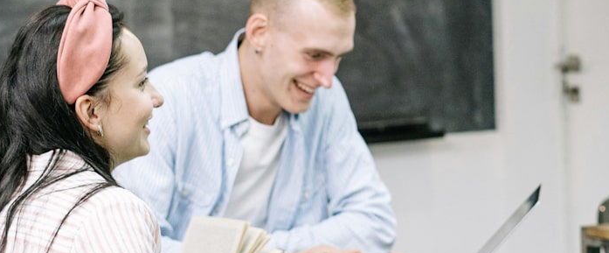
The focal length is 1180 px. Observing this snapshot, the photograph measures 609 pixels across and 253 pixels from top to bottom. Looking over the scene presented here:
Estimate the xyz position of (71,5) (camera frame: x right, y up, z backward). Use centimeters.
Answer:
(-32, 17, -164)

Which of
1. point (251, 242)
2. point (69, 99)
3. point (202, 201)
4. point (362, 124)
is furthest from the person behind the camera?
point (362, 124)

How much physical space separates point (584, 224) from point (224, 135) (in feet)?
7.42

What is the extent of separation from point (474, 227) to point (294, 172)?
1.66 metres

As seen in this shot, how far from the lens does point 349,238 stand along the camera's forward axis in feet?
9.29

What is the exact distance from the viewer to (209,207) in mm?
2783

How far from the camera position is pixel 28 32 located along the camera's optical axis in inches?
63.4

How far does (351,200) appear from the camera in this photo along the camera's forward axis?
2.94 meters

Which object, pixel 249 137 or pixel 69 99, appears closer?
pixel 69 99

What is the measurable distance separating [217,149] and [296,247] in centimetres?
30

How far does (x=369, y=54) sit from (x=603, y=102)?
1075 millimetres

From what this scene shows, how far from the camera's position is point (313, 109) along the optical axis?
2972 mm

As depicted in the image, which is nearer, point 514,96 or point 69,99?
point 69,99

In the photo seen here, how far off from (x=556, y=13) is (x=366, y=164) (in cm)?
178

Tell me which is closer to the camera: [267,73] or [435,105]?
[267,73]

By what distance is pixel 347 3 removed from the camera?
2.85m

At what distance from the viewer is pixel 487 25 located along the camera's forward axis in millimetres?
4310

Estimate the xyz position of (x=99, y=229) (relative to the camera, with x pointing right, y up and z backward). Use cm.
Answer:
(-25, -13, -148)

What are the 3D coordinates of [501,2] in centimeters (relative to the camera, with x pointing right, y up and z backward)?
(74, 46, -437)

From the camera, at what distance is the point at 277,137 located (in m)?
2.92

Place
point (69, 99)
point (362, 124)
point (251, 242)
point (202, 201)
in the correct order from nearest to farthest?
point (69, 99) < point (251, 242) < point (202, 201) < point (362, 124)

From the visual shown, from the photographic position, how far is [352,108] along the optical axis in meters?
4.06

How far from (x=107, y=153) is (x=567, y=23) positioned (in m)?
3.19
